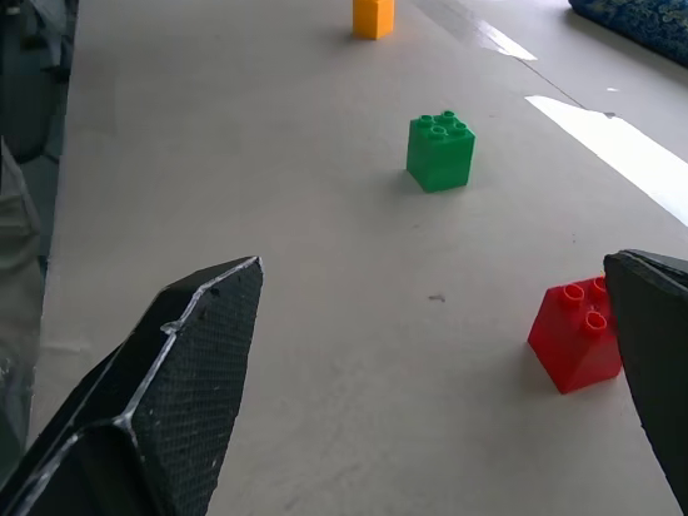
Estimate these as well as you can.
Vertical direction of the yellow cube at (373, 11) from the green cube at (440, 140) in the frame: up
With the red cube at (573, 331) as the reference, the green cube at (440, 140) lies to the left in the picture.
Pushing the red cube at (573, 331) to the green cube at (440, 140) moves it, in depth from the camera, farther
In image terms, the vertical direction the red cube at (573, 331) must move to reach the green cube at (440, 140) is up.
